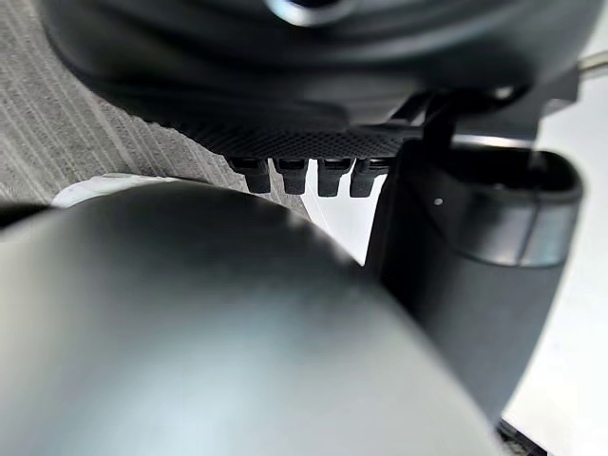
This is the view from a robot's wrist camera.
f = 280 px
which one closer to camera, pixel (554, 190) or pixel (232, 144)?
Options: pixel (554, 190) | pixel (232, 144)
pixel (554, 190)
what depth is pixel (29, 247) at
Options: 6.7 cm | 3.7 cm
6.7 cm
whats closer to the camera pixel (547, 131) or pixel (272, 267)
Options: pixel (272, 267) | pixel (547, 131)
pixel (272, 267)
